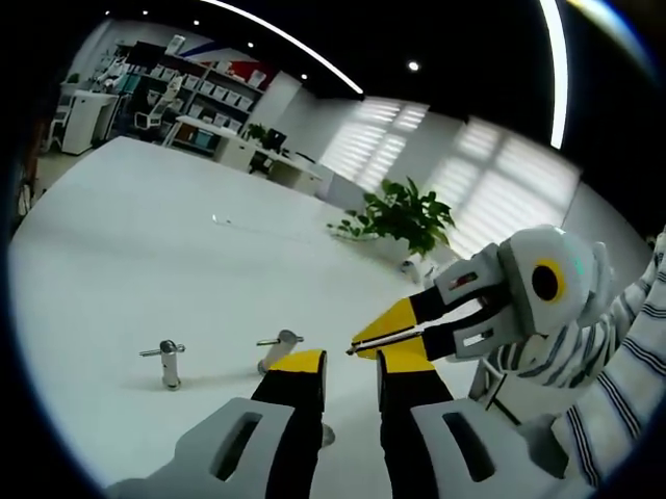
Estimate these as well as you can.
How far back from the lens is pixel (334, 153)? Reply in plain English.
384.2 cm, roughly.
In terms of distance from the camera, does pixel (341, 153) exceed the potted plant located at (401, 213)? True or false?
True.
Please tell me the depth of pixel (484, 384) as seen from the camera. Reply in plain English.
Depth: 92.5 cm.
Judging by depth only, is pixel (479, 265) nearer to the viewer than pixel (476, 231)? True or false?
True.
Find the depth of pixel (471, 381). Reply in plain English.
About 41.2 cm.
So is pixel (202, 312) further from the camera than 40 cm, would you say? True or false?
False.
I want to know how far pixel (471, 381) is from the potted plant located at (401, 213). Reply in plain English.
About 65.9 cm, straight-line.
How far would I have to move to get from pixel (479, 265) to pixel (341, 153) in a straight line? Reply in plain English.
Close to 403.9 cm.
